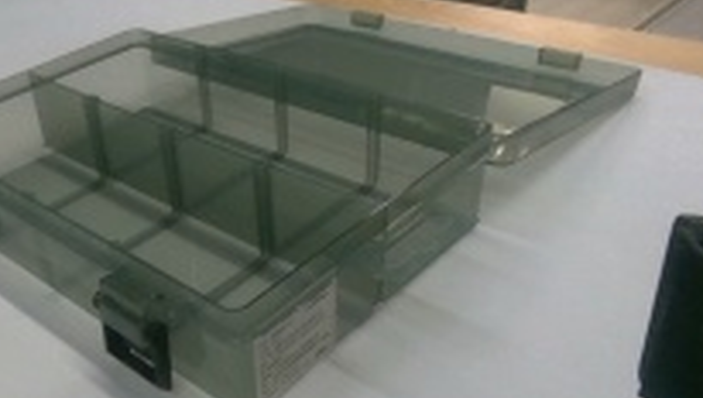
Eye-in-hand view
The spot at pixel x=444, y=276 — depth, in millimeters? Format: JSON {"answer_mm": 266}
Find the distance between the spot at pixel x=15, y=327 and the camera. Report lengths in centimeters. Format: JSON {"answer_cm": 23.7}
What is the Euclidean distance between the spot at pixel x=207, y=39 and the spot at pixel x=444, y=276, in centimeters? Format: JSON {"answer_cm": 27.3}
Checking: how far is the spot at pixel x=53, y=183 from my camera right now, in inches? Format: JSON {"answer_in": 12.5}
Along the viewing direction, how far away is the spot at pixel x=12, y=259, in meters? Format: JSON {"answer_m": 0.263}
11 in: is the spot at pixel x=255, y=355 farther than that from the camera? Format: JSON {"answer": false}
